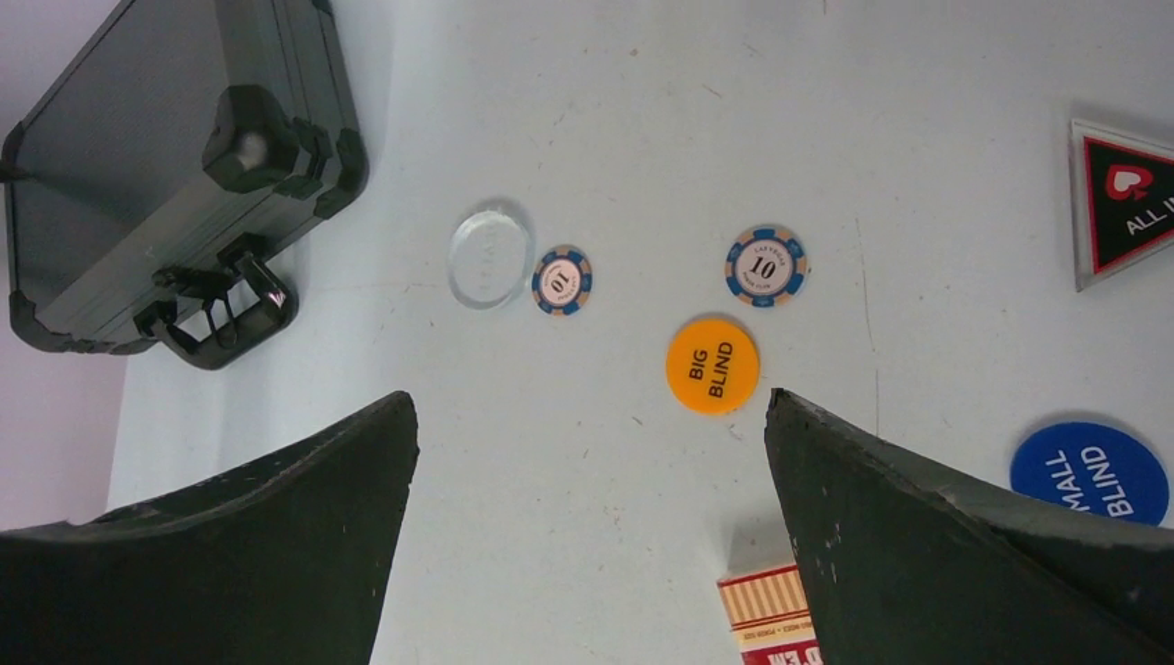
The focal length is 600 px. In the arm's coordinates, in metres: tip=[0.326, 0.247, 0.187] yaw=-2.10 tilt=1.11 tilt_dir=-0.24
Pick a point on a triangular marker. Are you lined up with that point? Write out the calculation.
Triangular marker: pixel (1126, 193)
Where the gripper would land, going straight down: (761, 412)
Gap right in the picture ≈ 0.146 m
Gap up in the picture ≈ 0.084 m
Picture right, in the arm's axes = (cos(yaw), sin(yaw)) = (cos(-2.10), sin(-2.10)) = (-0.505, -0.863)
Picture up, in the arm's axes = (-sin(yaw), cos(yaw)) = (0.863, -0.505)
Move = gap right × picture right + gap up × picture up = 0.146 × (-0.505, -0.863) + 0.084 × (0.863, -0.505) = (-0.001, -0.168) m
Goal = tip + move = (0.326, 0.247) + (-0.001, -0.168) = (0.325, 0.079) m
Length of the move = √((-0.001)² + (-0.168)²) = 0.168 m
Lined up (within 0.02 m)? 0.168 ≥ 0.02, so no
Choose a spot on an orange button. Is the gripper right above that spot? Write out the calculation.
Orange button: pixel (712, 365)
Where the gripper would land, going straight down: (761, 412)
Gap right in the picture ≈ -0.024 m
Gap up in the picture ≈ 0.024 m
Picture right, in the arm's axes = (cos(yaw), sin(yaw)) = (cos(-2.10), sin(-2.10)) = (-0.505, -0.863)
Picture up, in the arm's axes = (-sin(yaw), cos(yaw)) = (0.863, -0.505)
Move = gap right × picture right + gap up × picture up = -0.024 × (-0.505, -0.863) + 0.024 × (0.863, -0.505) = (0.033, 0.009) m
Goal = tip + move = (0.326, 0.247) + (0.033, 0.009) = (0.359, 0.256) m
Length of the move = √(0.033² + 0.009²) = 0.034 m
Lined up (within 0.02 m)? 0.034 ≥ 0.02, so no
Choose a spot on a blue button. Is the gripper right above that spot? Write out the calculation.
Blue button: pixel (1088, 470)
Where the gripper would land, going straight down: (761, 412)
Gap right in the picture ≈ 0.127 m
Gap up in the picture ≈ -0.023 m
Picture right, in the arm's axes = (cos(yaw), sin(yaw)) = (cos(-2.10), sin(-2.10)) = (-0.505, -0.863)
Picture up, in the arm's axes = (-sin(yaw), cos(yaw)) = (0.863, -0.505)
Move = gap right × picture right + gap up × picture up = 0.127 × (-0.505, -0.863) + (-0.023) × (0.863, -0.505) = (-0.084, -0.098) m
Goal = tip + move = (0.326, 0.247) + (-0.084, -0.098) = (0.242, 0.149) m
Length of the move = √((-0.084)² + (-0.098)²) = 0.129 m
Lined up (within 0.02 m)? 0.129 ≥ 0.02, so no
